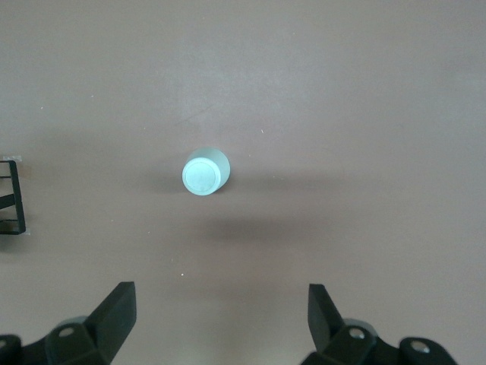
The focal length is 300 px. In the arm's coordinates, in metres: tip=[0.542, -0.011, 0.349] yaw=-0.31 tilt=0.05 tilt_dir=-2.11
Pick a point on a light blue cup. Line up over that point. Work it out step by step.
Light blue cup: pixel (206, 169)
Where the gripper would land: (238, 185)
Gap right in the picture ≈ -0.043 m
Gap up in the picture ≈ 0.039 m
Picture right, in the arm's axes = (cos(yaw), sin(yaw)) = (cos(-0.31), sin(-0.31)) = (0.952, -0.305)
Picture up, in the arm's axes = (-sin(yaw), cos(yaw)) = (0.305, 0.952)
Move = gap right × picture right + gap up × picture up = -0.043 × (0.952, -0.305) + 0.039 × (0.305, 0.952) = (-0.029, 0.050) m
Target = tip + move = (0.542, -0.011) + (-0.029, 0.050) = (0.513, 0.039) m
Length of the move = √((-0.029)² + 0.050²) = 0.058 m
Lined up to begin with (within 0.02 m)? 0.058 ≥ 0.02, so no
